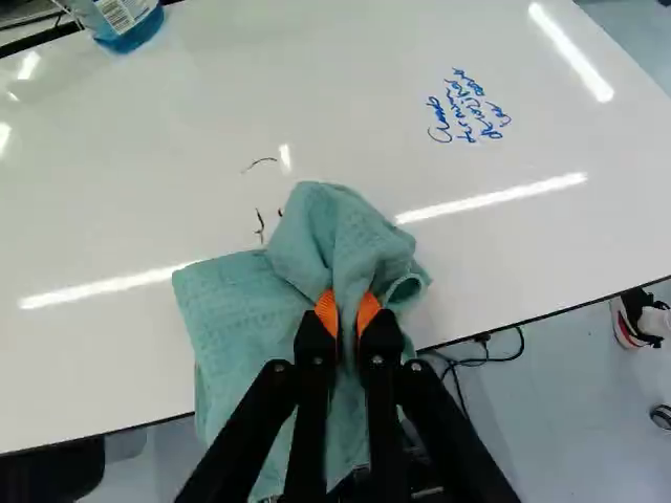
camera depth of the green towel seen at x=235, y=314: 16.4 centimetres
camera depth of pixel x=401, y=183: 25.1 centimetres
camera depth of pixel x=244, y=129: 28.7 centimetres
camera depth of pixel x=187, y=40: 35.1 centimetres
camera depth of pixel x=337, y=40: 33.3 centimetres
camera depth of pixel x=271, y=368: 12.1 centimetres
